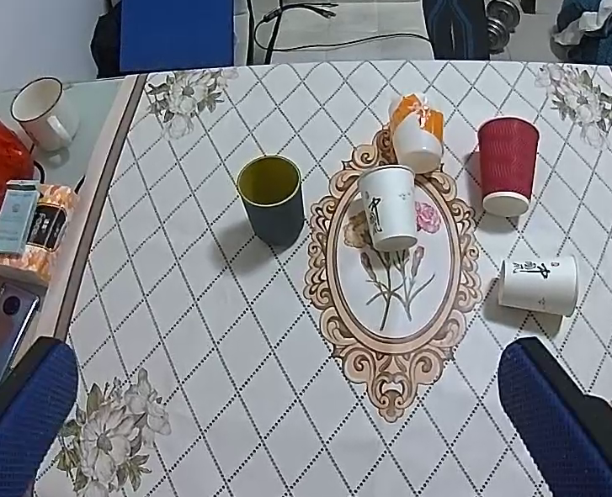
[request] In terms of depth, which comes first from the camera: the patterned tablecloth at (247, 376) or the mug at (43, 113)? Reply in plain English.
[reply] The patterned tablecloth is the nearer one.
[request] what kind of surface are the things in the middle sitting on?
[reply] they're on a table with a light cloth that has a diamond pattern and flowers.
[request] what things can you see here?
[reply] a dark cup with a yellowish-green inside, a red cup, white printed cups, an orange-and-white cup, a white mug, a phone, a packet and blue gripper fingers
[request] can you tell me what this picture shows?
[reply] a robot or gripper's view of several cups on a covered table, some standing and one lying on its side, with a few other items off to the left.
